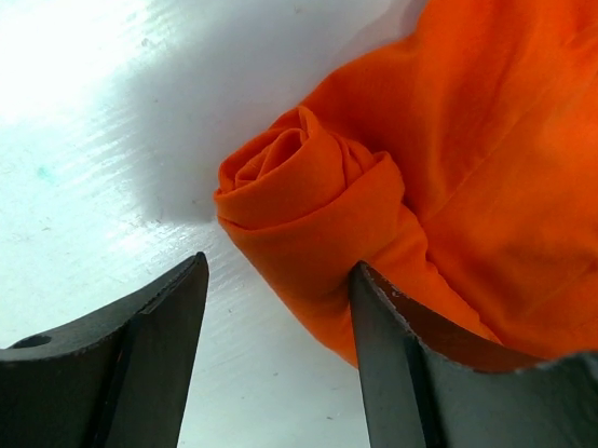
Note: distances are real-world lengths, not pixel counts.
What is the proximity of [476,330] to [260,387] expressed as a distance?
0.109 metres

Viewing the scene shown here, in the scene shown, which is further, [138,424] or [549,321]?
[549,321]

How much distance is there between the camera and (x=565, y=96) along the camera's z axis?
0.149m

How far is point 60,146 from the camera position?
0.142 meters

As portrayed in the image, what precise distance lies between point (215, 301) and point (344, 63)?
0.112m

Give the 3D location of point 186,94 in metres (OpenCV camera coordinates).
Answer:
(-0.038, -0.044, 0.142)

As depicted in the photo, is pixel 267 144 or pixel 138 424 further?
pixel 267 144

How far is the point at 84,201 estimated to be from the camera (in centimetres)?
15.2

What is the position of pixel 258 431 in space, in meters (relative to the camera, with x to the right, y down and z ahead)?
(-0.022, 0.114, 0.233)

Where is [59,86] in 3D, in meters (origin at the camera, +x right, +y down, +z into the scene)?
(-0.077, -0.044, 0.133)

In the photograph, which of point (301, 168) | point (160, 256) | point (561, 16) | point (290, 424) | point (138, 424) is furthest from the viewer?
point (290, 424)

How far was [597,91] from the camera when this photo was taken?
0.158m

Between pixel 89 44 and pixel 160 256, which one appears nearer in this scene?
pixel 89 44

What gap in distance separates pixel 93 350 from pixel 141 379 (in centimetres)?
2.3

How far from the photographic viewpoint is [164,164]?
0.500 ft

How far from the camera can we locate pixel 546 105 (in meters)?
0.147

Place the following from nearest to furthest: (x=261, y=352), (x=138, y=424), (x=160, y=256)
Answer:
(x=138, y=424)
(x=160, y=256)
(x=261, y=352)

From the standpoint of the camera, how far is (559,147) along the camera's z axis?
0.161 meters

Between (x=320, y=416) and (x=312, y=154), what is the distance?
0.572ft

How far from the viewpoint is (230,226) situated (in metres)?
0.125

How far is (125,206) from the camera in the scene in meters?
0.157

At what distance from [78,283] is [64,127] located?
6.4 cm
